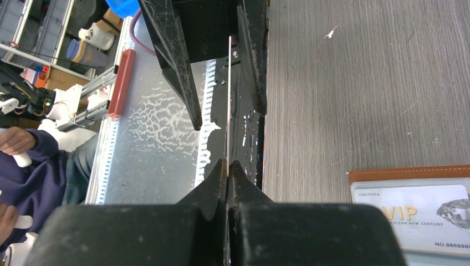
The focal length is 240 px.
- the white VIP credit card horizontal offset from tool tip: right by 17.4 cm
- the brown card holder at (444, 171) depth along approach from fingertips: 2.9 cm
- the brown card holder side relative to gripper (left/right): right
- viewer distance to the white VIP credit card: 20.8 cm
